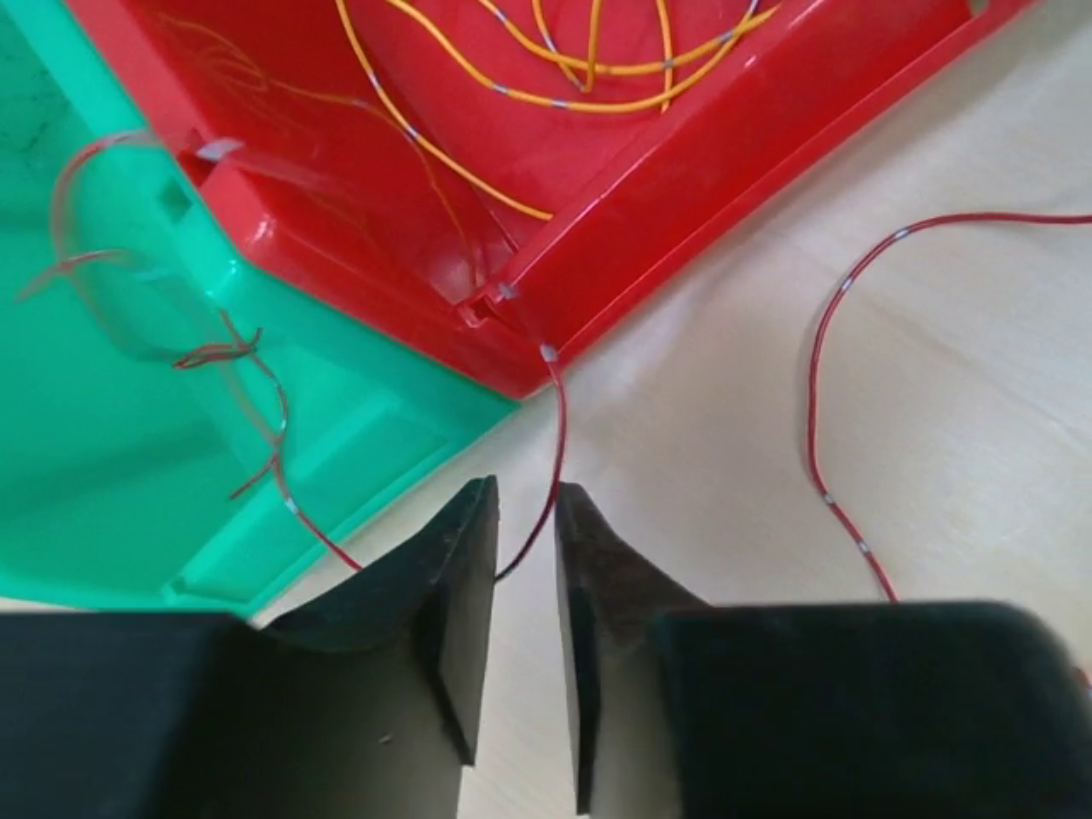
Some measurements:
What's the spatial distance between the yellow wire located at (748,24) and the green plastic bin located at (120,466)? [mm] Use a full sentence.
The Euclidean distance from the yellow wire located at (748,24) to the green plastic bin located at (120,466) measures 197 mm.
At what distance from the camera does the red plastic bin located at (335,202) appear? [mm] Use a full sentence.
The red plastic bin located at (335,202) sits 119 mm from the camera.
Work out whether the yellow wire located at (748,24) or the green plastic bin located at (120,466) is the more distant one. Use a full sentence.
Looking at the yellow wire located at (748,24) and the green plastic bin located at (120,466), the one further back is the green plastic bin.
